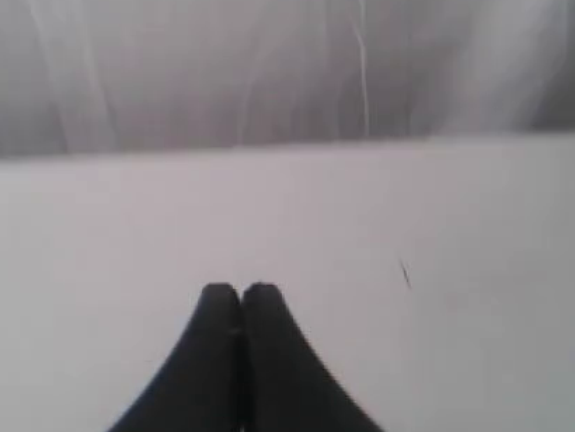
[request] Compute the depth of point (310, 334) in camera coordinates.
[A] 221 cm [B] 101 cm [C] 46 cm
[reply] [C] 46 cm
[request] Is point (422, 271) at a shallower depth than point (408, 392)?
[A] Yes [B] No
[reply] [B] No
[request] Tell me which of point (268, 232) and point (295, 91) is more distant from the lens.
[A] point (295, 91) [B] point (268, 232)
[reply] [A] point (295, 91)
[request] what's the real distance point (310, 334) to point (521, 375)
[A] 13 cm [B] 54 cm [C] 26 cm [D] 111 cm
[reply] [A] 13 cm
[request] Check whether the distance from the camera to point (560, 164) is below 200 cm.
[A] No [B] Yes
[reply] [B] Yes
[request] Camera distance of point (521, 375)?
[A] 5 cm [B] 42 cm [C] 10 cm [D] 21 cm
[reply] [B] 42 cm
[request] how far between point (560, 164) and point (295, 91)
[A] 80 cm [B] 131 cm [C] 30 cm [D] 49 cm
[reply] [C] 30 cm
